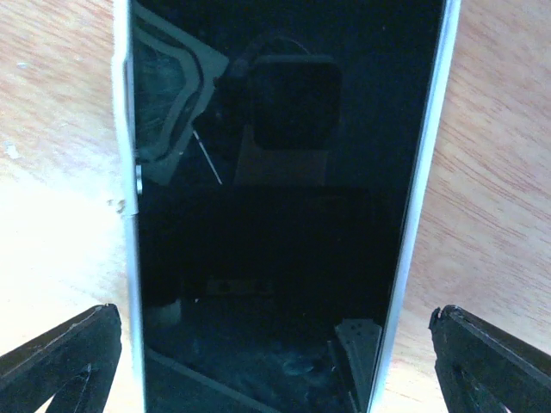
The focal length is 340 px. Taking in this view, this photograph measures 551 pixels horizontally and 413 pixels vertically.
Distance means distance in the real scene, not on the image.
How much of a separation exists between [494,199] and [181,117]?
3.66 inches

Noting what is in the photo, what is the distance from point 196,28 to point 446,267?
0.325 ft

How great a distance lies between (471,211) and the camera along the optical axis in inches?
3.96

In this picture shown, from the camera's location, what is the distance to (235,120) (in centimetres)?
8.9

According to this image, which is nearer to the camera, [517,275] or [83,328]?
[83,328]

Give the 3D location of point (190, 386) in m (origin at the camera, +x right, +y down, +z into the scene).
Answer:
(-0.026, 0.058, 0.106)

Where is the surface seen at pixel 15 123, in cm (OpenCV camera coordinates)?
(-7.0, -2.2, 9.0)

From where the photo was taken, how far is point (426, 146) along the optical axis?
0.093m

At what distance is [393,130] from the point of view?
0.300 ft

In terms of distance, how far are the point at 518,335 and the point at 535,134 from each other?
0.221 feet

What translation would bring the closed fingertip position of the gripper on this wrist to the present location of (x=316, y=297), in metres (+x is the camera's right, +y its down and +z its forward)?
(0.012, -0.006, 0.006)

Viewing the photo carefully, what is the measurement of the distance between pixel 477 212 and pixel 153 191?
95mm

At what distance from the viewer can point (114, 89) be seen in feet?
0.291

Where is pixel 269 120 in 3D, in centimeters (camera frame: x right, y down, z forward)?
(-0.1, -2.2, 8.9)

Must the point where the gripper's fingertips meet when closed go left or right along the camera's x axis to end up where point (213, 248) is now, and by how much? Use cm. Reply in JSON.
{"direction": "left", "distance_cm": 1.8}

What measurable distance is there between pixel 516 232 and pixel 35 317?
0.500 ft

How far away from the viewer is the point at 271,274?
0.098 meters

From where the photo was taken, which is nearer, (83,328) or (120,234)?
(83,328)

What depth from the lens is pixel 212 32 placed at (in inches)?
3.29

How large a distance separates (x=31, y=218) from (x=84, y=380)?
0.159 feet

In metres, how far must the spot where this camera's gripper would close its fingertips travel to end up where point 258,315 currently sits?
0.008

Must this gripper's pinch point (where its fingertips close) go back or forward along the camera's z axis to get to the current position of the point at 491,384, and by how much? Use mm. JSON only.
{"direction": "back", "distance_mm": 26}

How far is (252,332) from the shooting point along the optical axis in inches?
4.04

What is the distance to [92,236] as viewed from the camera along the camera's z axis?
0.099 meters
